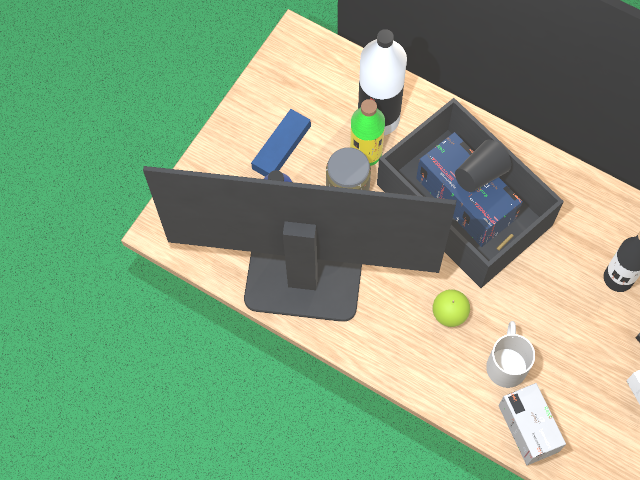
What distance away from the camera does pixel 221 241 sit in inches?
84.15

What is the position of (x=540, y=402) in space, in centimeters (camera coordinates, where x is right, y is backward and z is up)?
(39.9, -209.2, -29.4)

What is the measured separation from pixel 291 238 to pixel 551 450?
600 mm

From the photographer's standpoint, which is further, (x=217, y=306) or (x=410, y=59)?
(x=217, y=306)

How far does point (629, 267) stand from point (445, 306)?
34.5 cm

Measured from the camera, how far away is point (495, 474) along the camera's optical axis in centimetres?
292.6

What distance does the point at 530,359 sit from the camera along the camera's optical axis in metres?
2.140

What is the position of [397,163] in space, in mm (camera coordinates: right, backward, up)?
(155, -2307, 153)

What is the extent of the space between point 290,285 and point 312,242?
0.241 meters

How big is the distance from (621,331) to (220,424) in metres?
1.170

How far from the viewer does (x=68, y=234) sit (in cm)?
318.3

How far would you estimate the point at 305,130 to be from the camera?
93.25 inches

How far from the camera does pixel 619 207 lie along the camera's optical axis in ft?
7.597

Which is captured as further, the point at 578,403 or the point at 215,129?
the point at 215,129

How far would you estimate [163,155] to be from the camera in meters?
3.271

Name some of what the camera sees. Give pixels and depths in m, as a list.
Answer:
- monitor [301,235]: 1.996 m

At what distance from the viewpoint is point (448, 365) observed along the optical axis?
7.204 feet

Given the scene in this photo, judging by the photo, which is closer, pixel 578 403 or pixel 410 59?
pixel 578 403
